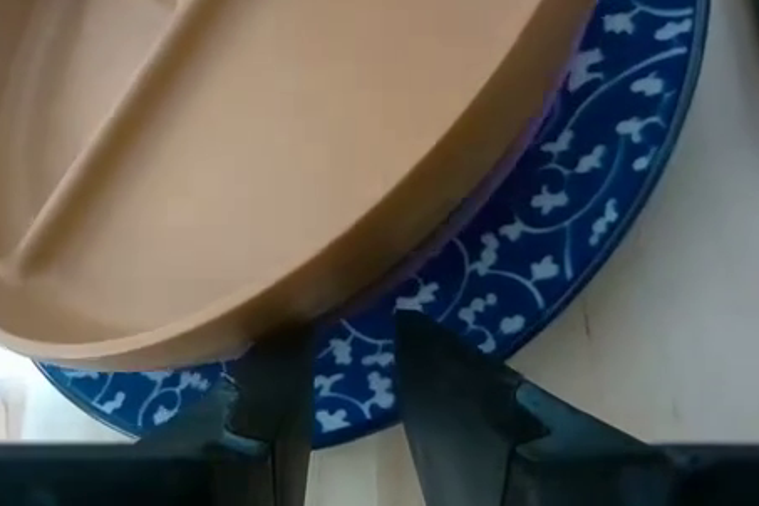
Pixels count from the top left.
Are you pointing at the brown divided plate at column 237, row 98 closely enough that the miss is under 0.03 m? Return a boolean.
False
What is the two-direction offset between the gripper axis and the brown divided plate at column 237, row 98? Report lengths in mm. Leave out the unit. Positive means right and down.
(-27, -42)
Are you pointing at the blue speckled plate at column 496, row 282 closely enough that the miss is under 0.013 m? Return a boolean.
False
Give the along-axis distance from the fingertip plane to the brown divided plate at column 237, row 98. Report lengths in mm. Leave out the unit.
34
